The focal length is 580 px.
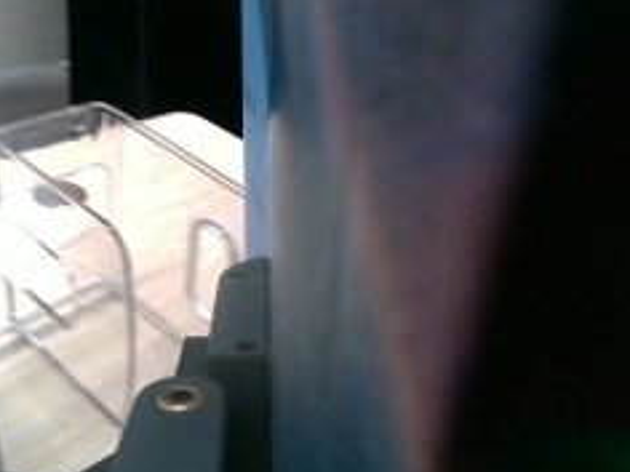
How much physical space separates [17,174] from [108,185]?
7.8cm

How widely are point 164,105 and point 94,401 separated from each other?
1510mm

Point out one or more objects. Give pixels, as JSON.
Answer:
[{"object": "clear acrylic book rack", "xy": [28, 254]}]

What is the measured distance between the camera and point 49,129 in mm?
338

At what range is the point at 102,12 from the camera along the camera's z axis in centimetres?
155.0

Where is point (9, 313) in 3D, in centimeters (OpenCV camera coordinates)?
(-21.5, 5.4, 38.5)

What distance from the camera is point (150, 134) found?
35.6cm

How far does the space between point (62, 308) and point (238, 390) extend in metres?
0.362

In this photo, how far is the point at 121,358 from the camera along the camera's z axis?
0.383 meters

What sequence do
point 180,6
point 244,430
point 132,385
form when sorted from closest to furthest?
1. point 244,430
2. point 132,385
3. point 180,6

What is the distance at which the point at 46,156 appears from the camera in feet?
1.147

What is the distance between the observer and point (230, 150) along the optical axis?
0.678 m

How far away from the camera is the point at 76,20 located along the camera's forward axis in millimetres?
1559

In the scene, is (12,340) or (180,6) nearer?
(12,340)

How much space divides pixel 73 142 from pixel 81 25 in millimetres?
1399

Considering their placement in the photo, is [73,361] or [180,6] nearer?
[73,361]

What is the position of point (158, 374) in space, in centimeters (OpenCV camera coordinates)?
(-10.7, 9.4, 38.1)

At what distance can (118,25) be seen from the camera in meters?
1.572
